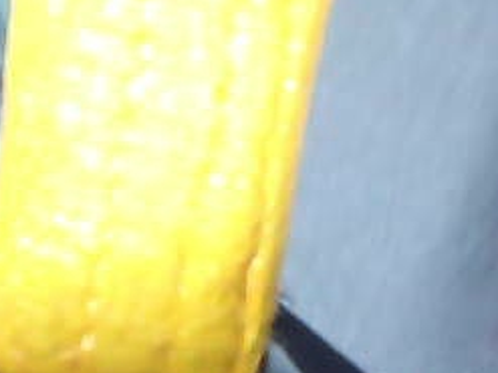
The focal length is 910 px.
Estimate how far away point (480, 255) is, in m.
0.379
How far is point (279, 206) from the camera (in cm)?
12.9
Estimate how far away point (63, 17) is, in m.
0.125
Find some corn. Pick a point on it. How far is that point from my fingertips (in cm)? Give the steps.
Where the fingertips would meet: pixel (136, 356), depth ~ 12.3 cm
Corn: pixel (164, 103), depth ~ 12.4 cm
Forward = object depth - fingertip depth = 12.4 - 12.3 = 0.1 cm
Right of the fingertips ~ 0.4 cm
Down from the fingertips ~ -3.4 cm
Distance = sqrt(forward**2 + right**2 + down**2) = sqrt(0.1**2 + 0.4**2 + (-3.4)**2) = 3.4 cm
